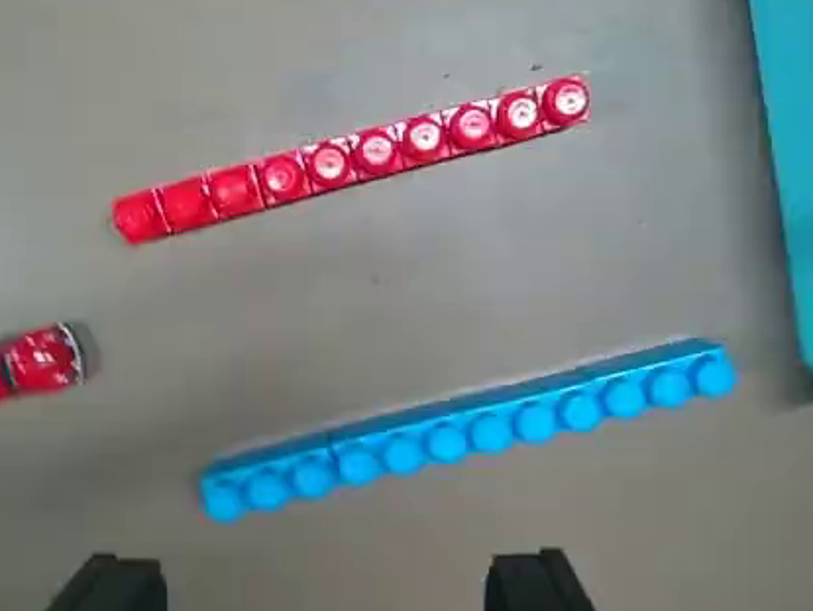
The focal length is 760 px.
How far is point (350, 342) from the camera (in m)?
0.554
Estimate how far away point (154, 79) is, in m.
0.513
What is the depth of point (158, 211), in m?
0.486
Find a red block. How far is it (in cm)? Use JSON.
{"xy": [185, 199], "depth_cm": 48.3}
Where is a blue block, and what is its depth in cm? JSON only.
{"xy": [531, 411], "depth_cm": 51.6}
